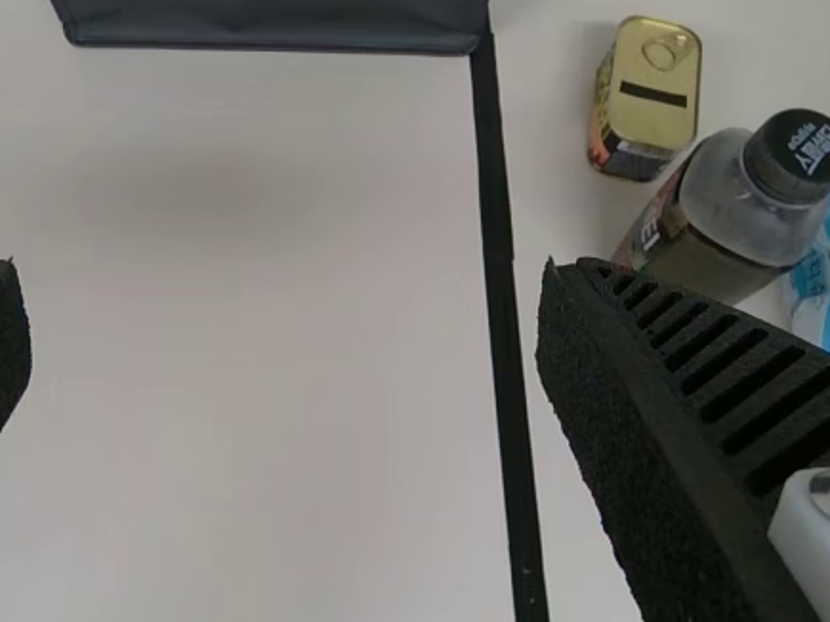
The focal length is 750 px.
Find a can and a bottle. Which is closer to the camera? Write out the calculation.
Can: at (647, 81), depth ≈ 48.1 cm
Bottle: at (731, 220), depth ≈ 34.5 cm
Depths: 34.5 < 48.1
Answer: bottle
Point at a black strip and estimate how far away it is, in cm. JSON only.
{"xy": [529, 558], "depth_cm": 40.3}
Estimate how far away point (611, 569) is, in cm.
40.2
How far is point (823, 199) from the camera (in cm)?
33.1
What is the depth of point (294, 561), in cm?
40.0
